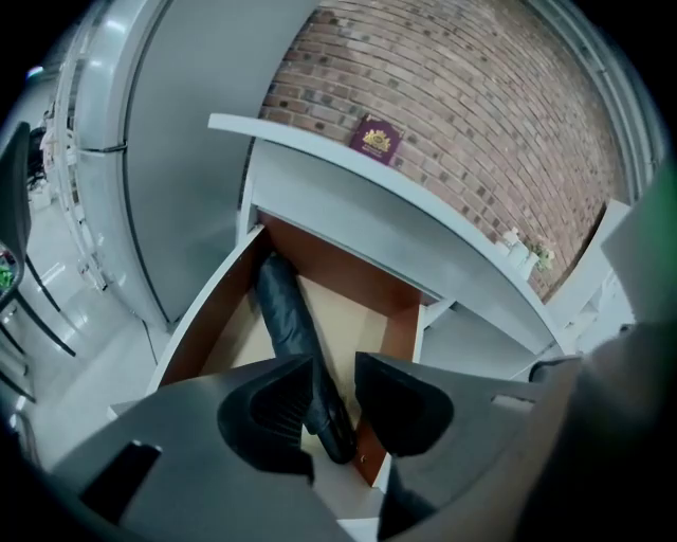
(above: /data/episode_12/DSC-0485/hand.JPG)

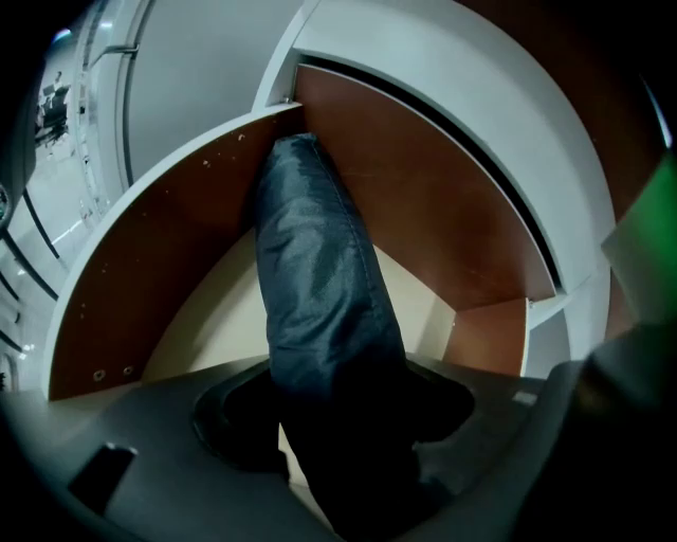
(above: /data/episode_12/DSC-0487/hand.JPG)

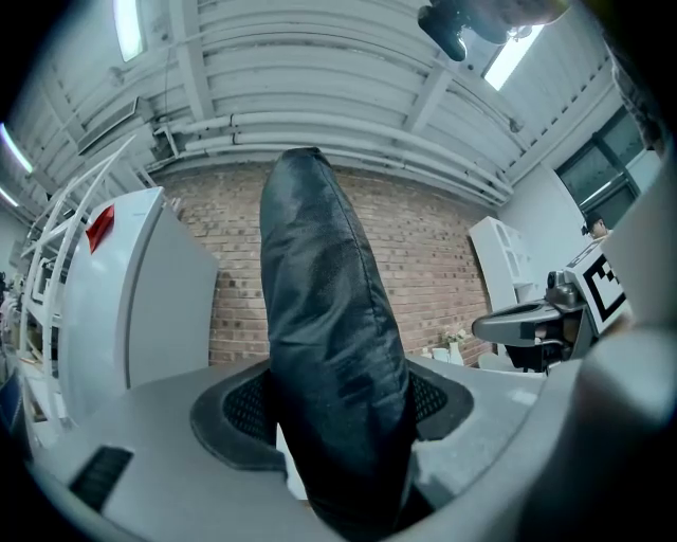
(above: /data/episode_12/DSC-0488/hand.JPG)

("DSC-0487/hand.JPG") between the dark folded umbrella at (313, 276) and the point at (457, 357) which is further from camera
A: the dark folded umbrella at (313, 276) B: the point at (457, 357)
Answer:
B: the point at (457, 357)
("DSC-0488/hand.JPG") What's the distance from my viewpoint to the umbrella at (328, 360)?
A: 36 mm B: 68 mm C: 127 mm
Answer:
B: 68 mm
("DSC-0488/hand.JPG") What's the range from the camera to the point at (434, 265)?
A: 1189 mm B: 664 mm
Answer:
A: 1189 mm
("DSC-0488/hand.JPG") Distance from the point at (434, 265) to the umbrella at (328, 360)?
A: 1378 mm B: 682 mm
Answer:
A: 1378 mm
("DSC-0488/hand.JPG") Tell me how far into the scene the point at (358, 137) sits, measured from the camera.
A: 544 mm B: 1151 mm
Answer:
B: 1151 mm
